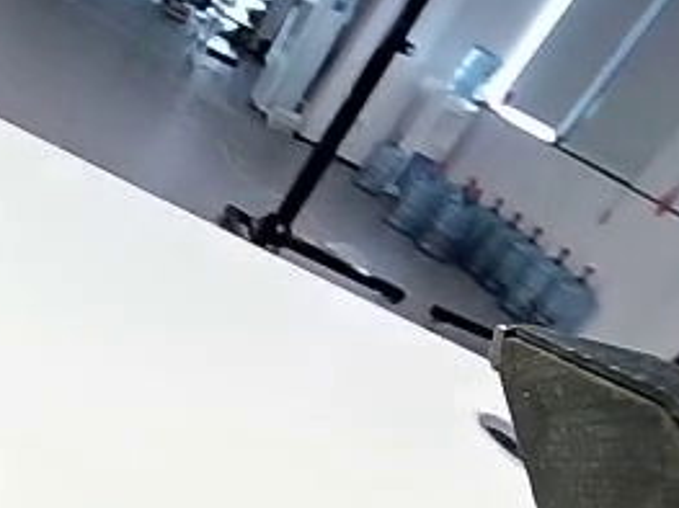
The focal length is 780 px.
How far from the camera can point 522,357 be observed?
0.321 ft

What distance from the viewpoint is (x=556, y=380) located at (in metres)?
0.091

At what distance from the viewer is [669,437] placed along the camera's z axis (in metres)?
0.071

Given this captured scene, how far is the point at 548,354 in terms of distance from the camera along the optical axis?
3.64 inches

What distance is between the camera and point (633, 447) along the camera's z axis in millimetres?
75

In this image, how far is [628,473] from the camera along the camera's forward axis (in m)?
0.076
